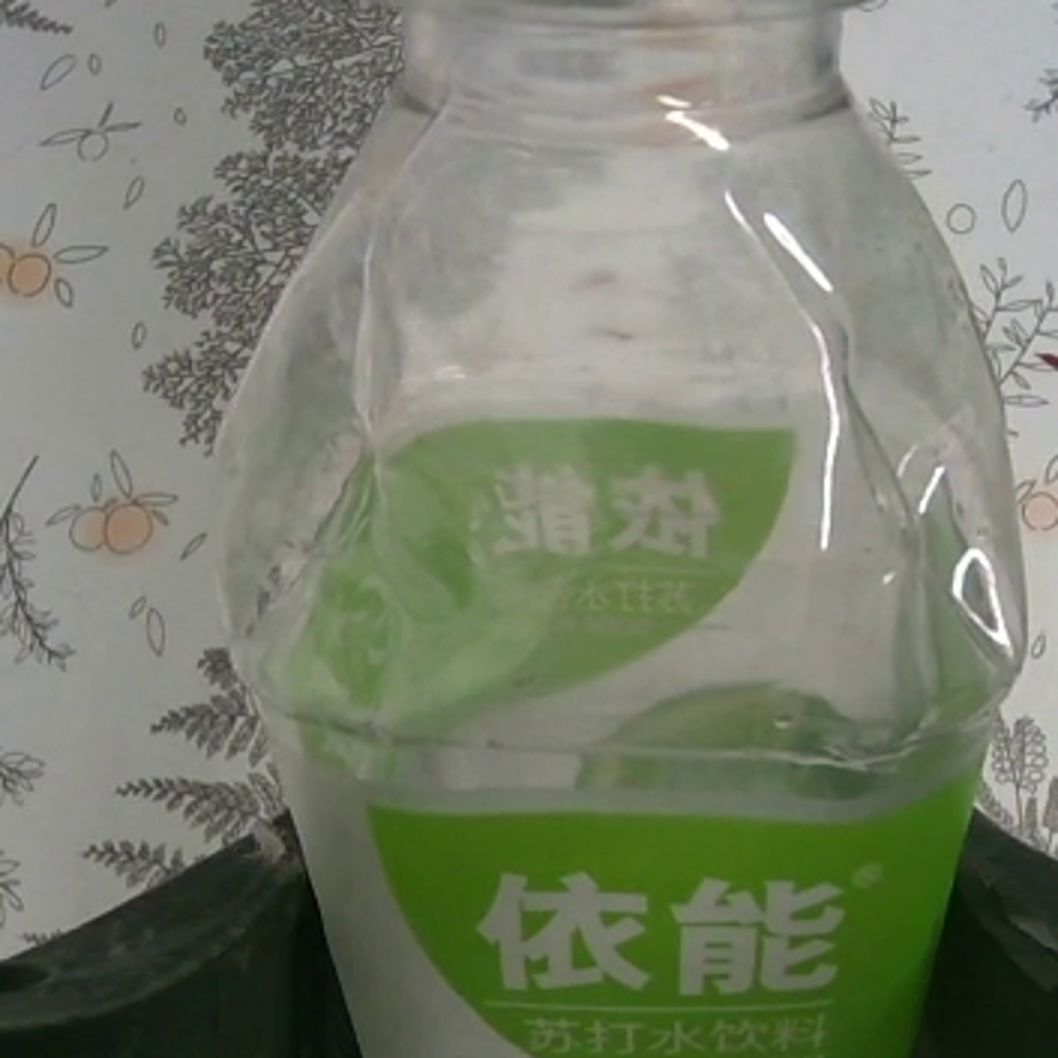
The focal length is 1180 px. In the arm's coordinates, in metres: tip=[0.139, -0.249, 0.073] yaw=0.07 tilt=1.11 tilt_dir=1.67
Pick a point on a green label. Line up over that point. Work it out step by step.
Green label: at (714, 972)
Where the gripper would land: (643, 761)
Offset right in the picture ≈ 0.011 m
Offset up in the picture ≈ -0.022 m
Picture right, in the arm's axes = (cos(yaw), sin(yaw)) = (cos(0.07), sin(0.07)) = (0.998, 0.070)
Picture up, in the arm's axes = (-sin(yaw), cos(yaw)) = (-0.070, 0.998)
Move = offset right · picture right + offset up · picture up = 0.011 · (0.998, 0.070) + (-0.022) · (-0.070, 0.998) = (0.013, -0.021) m
Goal = tip + move = (0.139, -0.249) + (0.013, -0.021) = (0.152, -0.270) m
Length of the move = √(0.013² + (-0.021)²) = 0.025 m
Lined up before moving (within 0.02 m)? 0.025 ≥ 0.02, so no
